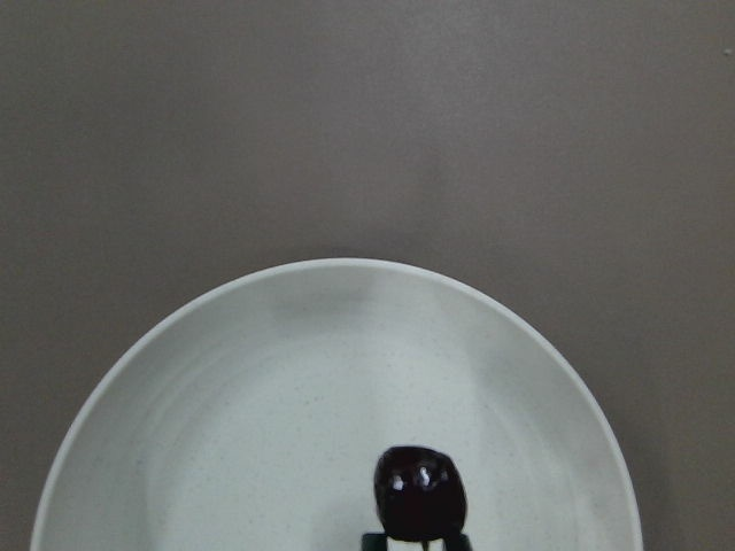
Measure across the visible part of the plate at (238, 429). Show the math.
True span ≈ 16.8 cm
Edge pixels: (85, 404), (596, 404)
Span in pixels = 596 − 85 = 511 px
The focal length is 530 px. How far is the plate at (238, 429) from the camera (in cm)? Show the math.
Depth = focal length × true span ÷ span in pixels = 530 × 16.8 ÷ 511 = 17.4 cm
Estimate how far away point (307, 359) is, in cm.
19.8
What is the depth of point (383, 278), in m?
0.19
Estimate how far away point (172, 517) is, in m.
0.18
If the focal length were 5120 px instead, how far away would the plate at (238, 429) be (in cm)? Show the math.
Depth = focal length × true span ÷ span in pixels = 5120 × 16.8 ÷ 511 = 168.3 cm
